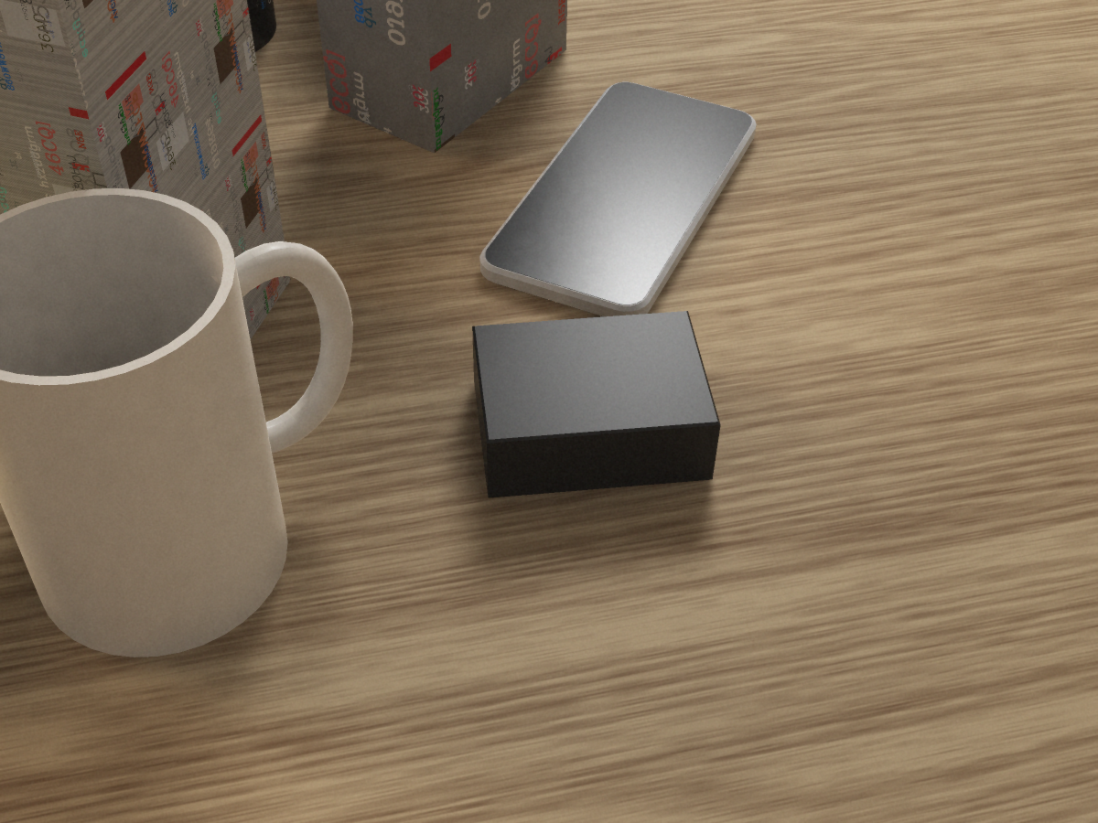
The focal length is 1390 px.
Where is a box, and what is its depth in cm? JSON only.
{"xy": [593, 404], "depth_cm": 44.9}
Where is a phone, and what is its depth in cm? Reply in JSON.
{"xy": [619, 201], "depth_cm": 55.7}
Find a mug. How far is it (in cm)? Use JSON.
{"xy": [157, 435], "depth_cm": 35.3}
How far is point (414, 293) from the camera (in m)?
0.528
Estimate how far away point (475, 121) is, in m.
0.607
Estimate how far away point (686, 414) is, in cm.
44.7
